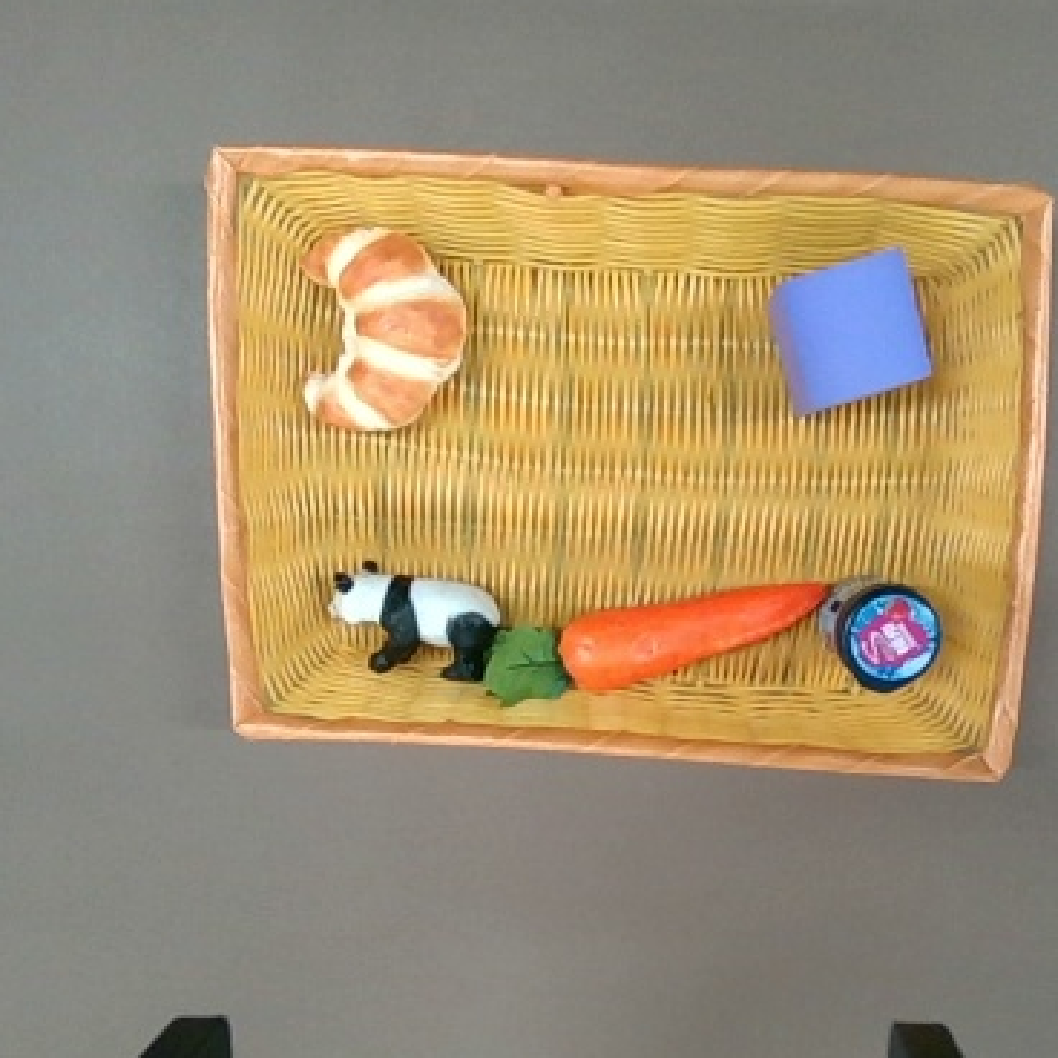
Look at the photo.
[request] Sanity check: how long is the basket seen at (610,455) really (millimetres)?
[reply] 395 millimetres
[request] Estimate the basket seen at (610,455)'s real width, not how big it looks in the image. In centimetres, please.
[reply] 28.0 centimetres
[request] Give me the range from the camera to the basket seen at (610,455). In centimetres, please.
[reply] 59.5 centimetres
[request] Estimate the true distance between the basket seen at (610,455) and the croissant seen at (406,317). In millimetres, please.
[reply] 127 millimetres
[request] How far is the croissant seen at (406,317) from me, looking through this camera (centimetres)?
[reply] 53.7 centimetres
